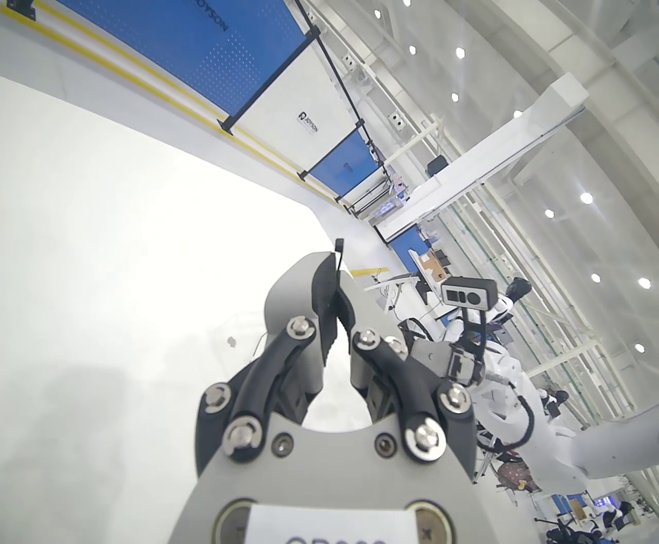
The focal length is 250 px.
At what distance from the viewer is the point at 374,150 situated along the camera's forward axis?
4092mm

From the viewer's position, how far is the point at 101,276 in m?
0.212

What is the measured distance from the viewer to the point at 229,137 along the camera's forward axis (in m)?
2.438

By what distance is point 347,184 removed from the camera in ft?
15.096

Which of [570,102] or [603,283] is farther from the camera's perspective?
[603,283]

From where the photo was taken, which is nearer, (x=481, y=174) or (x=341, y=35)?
(x=481, y=174)

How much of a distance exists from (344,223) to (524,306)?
15.012 ft

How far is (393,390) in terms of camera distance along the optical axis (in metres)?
0.076

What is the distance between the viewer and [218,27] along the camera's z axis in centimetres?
155.7

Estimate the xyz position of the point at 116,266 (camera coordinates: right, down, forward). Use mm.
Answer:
(-213, -5, 229)

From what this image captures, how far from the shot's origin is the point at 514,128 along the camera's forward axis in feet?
11.262

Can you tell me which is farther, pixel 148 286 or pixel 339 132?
pixel 339 132

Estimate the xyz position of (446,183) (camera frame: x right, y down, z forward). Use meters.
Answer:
(2.187, -1.760, 4.822)

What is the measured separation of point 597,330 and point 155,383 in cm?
728.3

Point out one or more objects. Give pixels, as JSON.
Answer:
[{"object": "zip tie", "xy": [339, 243]}]

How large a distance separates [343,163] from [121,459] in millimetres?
4241

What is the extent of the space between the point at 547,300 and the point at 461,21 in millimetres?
5692

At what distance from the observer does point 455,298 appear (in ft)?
1.122
